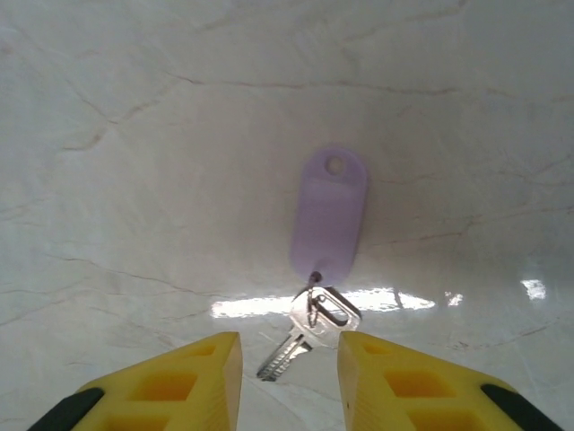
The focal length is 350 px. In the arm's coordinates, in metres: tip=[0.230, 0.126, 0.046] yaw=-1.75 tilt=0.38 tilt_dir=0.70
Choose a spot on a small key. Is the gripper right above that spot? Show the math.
Small key: at (317, 331)
Going straight down, the gripper lands at: (317, 292)
Error right in the image ≈ 0.000 m
Error up in the image ≈ -0.016 m
Image right, in the arm's axes = (cos(yaw), sin(yaw)) = (cos(-1.75), sin(-1.75)) = (-0.178, -0.984)
Image up, in the arm's axes = (-sin(yaw), cos(yaw)) = (0.984, -0.178)
Move = error right × image right + error up × image up = 0.000 × (-0.178, -0.984) + (-0.016) × (0.984, -0.178) = (-0.016, 0.003) m
Target = tip + move = (0.230, 0.126) + (-0.016, 0.003) = (0.214, 0.129) m
Length of the move = √((-0.016)² + 0.003²) = 0.016 m
Lined up (within 0.02 m)? 0.016 < 0.02, so yes
